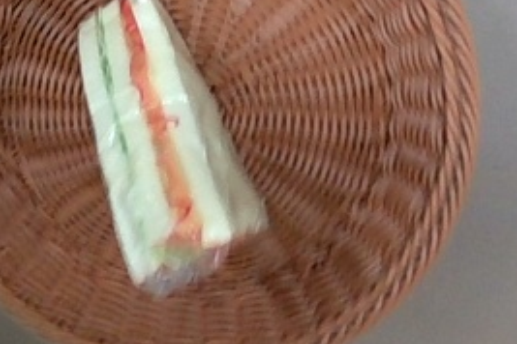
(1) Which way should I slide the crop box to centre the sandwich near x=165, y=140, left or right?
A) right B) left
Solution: B) left
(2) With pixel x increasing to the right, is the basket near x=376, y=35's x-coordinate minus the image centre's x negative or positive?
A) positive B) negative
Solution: A) positive
